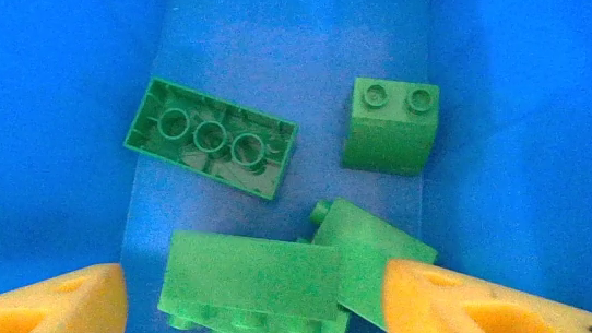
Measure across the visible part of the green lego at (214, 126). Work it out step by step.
Physical size ≈ 3.0 cm
Edges: (199, 172), (223, 101)
Size in pixels = √((223 - 199)² + (172 - 101)²) = 75 px
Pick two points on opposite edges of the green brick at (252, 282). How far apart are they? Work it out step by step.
Physical size ≈ 5.5 cm
Edges: (165, 273), (336, 291)
Size in pixels = √((336 - 165)² + (291 - 273)²) = 172 px
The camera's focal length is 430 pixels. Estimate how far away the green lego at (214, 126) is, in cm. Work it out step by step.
Distance from the camera = focal length · physical size / size in pixels = 430 · 3.0 / 75 = 17.2 cm
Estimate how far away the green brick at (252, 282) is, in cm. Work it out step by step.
Distance from the camera = focal length · physical size / size in pixels = 430 · 5.5 / 172 = 13.8 cm
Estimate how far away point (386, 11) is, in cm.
19.6
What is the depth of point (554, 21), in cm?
9.8
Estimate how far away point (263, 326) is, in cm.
14.0
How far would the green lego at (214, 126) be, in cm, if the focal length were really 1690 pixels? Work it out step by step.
Distance from the camera = focal length · physical size / size in pixels = 1690 · 3.0 / 75 = 67.6 cm
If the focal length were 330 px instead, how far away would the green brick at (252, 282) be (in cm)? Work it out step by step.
Distance from the camera = focal length · physical size / size in pixels = 330 · 5.5 / 172 = 10.6 cm
